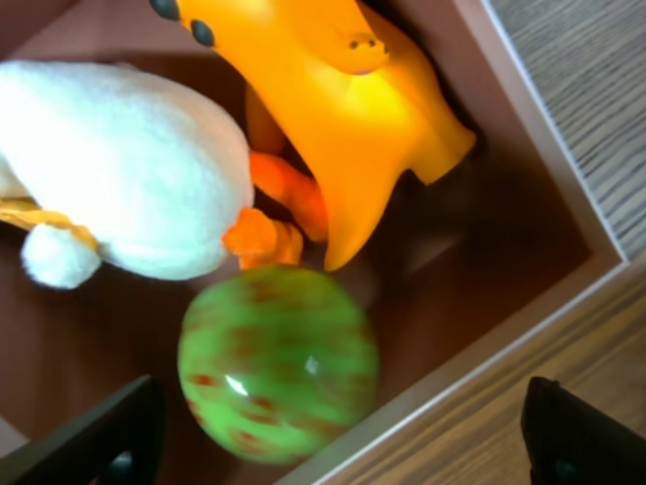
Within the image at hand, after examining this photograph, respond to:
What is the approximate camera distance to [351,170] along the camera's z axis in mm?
156

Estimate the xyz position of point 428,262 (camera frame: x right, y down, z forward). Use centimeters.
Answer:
(5.4, 1.0, 22.2)

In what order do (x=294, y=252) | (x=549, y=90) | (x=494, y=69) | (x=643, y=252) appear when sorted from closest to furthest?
(x=494, y=69)
(x=294, y=252)
(x=549, y=90)
(x=643, y=252)

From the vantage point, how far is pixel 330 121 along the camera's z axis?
14.8cm

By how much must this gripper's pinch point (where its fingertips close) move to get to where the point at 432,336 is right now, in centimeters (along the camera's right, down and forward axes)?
(3.9, 0.3, 7.5)

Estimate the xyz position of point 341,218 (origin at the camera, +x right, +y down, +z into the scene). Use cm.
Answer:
(0.7, -0.9, 16.5)

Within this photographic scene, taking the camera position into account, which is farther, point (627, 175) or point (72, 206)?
point (627, 175)

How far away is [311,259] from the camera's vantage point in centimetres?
20.5

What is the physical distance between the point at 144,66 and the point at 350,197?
0.366 feet

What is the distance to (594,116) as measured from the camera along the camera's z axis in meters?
0.212

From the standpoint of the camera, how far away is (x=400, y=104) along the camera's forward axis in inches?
5.59

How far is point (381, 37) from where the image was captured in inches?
5.42

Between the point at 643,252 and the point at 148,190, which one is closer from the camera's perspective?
the point at 148,190

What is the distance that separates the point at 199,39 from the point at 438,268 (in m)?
0.146

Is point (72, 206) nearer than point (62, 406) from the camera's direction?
Yes

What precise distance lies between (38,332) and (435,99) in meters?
0.177

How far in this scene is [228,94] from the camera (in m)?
0.199

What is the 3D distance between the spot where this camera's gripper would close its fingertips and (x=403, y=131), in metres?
0.090

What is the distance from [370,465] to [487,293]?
0.144m

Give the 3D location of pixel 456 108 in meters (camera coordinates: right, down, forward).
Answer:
(0.051, -0.051, 0.163)

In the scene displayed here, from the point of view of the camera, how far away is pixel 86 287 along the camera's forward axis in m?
0.215

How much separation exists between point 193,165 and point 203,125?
0.046ft

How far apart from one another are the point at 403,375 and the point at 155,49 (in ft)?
0.561

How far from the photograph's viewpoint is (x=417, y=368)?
158 mm

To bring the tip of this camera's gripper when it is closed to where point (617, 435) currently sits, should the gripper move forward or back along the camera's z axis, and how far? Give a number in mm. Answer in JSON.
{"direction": "back", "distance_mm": 31}

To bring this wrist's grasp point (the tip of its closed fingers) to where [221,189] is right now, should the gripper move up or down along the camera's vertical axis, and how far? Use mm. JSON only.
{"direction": "up", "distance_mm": 51}

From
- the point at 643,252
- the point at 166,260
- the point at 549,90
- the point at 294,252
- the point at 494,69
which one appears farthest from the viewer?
the point at 643,252
